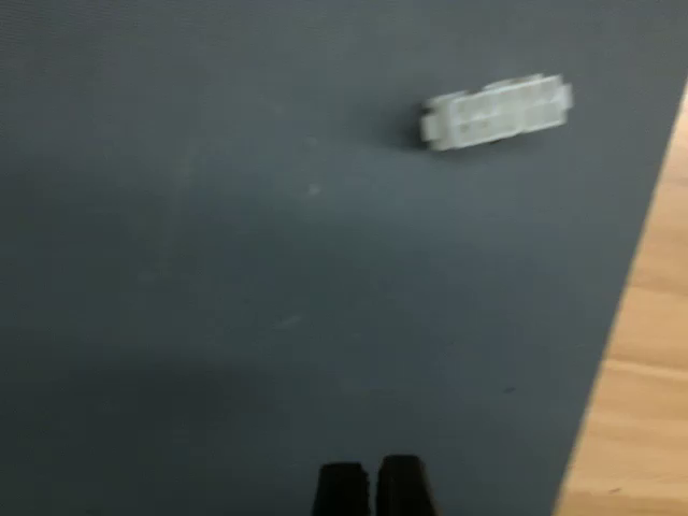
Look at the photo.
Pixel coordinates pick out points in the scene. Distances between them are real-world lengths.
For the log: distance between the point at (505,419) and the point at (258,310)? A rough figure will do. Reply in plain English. approx 0.07 meters
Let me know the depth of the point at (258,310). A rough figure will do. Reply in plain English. I'd say 0.16 meters.
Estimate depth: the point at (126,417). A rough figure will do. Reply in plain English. It's about 0.16 meters away.
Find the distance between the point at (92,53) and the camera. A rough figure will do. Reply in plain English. The point at (92,53) sits about 0.15 meters away.
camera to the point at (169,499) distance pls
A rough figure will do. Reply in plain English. 0.17 meters or so.
